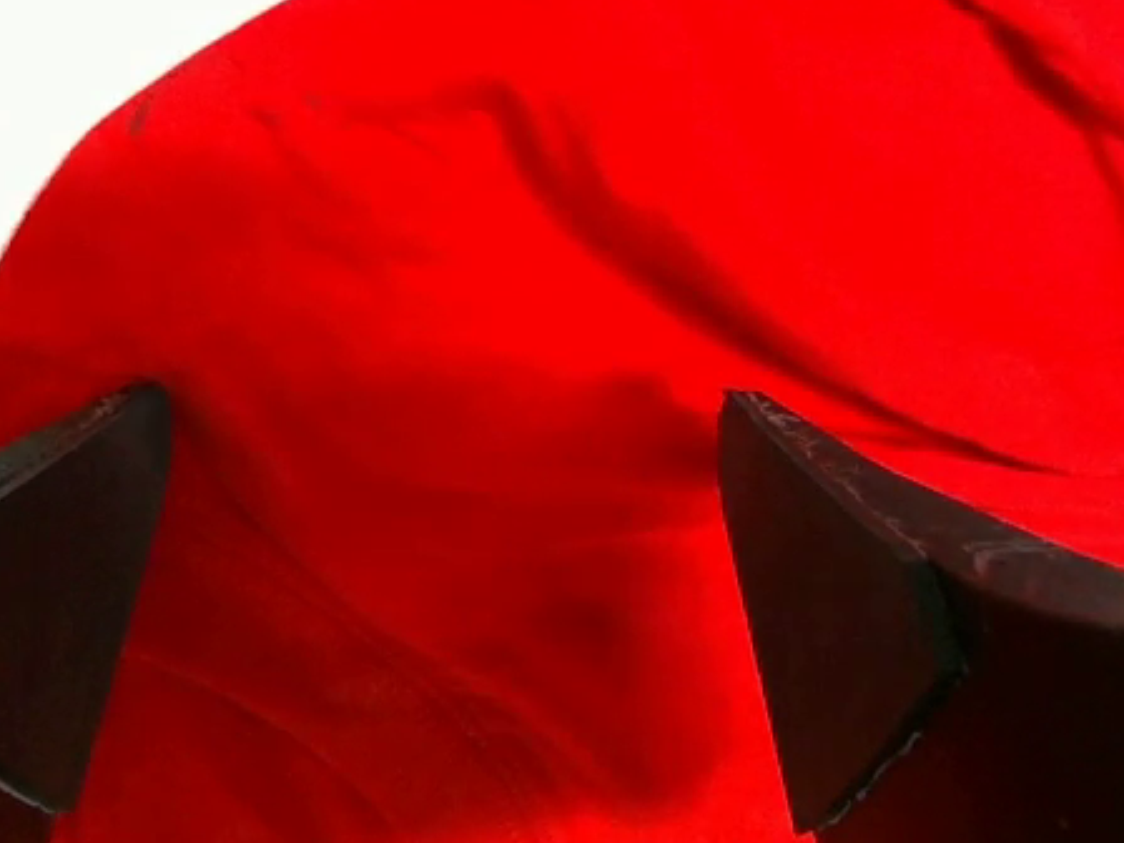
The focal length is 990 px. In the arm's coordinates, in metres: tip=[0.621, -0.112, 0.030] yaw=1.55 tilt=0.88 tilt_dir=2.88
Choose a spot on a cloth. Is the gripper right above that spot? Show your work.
Cloth: pixel (518, 317)
Going straight down, the gripper lands at: (426, 404)
Gap right in the picture: about 0.016 m
Gap up in the picture: about 0.014 m
Picture right, in the arm's axes = (cos(yaw), sin(yaw)) = (cos(1.55), sin(1.55)) = (0.021, 1.000)
Picture up, in the arm's axes = (-sin(yaw), cos(yaw)) = (-1.000, 0.021)
Move = gap right * picture right + gap up * picture up = 0.016 * (0.021, 1.000) + 0.014 * (-1.000, 0.021) = (-0.014, 0.016) m
Goal = tip + move = (0.621, -0.112) + (-0.014, 0.016) = (0.607, -0.096) m
Distance to move = sqrt((-0.014)^2 + 0.016^2) = 0.021 m
Lined up (within 0.02 m)? 0.021 >= 0.02, so no
